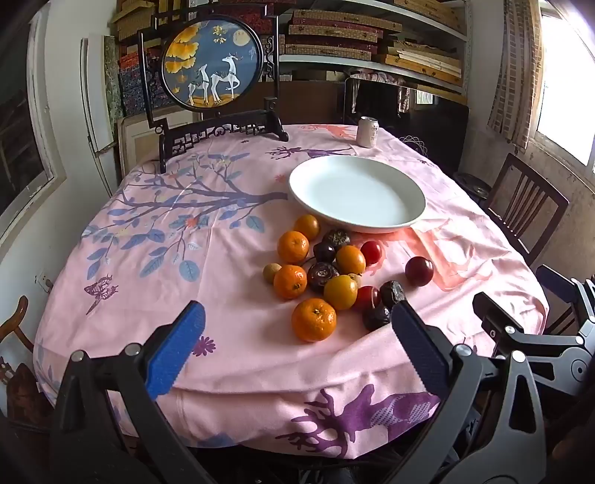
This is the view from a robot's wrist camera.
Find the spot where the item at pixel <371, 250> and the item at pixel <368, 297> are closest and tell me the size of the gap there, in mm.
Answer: 52 mm.
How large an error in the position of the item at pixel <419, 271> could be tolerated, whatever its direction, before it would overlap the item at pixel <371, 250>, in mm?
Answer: 36 mm.
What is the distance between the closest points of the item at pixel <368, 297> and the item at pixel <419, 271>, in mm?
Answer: 58 mm.
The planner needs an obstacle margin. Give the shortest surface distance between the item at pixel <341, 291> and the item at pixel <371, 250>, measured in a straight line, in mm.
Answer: 64 mm.
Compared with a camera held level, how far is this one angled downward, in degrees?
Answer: 44°.
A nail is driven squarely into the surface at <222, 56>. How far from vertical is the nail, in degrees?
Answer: 87°.
